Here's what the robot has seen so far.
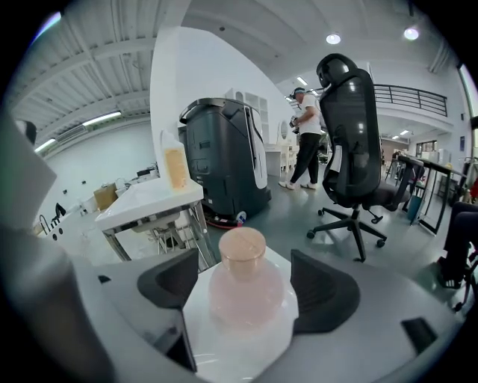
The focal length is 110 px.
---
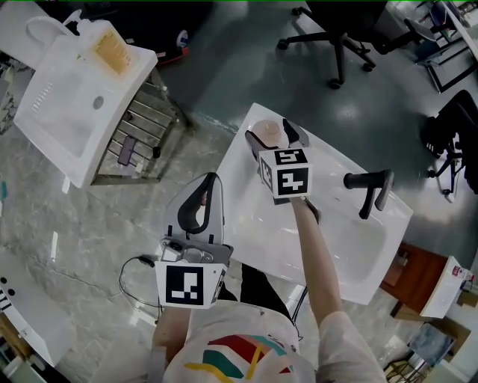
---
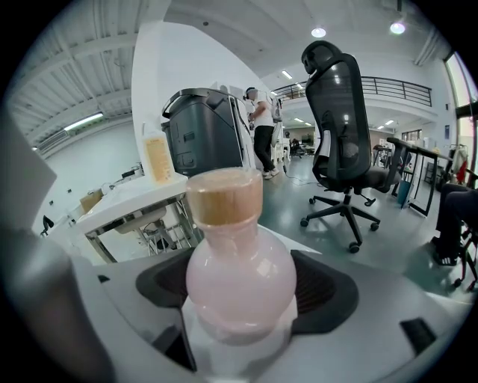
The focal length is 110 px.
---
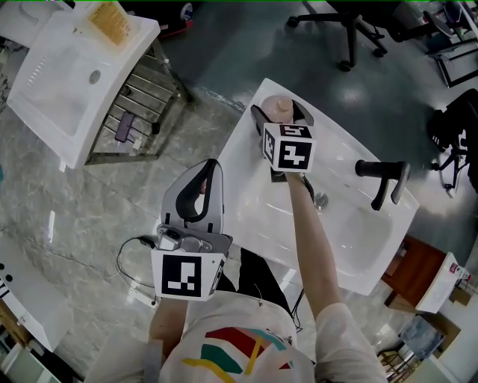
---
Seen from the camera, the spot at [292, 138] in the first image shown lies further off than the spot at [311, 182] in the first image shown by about 1.65m.
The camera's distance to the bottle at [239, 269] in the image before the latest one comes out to 0.06m.
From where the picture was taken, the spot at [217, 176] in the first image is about 0.81m away.
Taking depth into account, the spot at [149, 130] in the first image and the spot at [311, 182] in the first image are 4.98m apart.
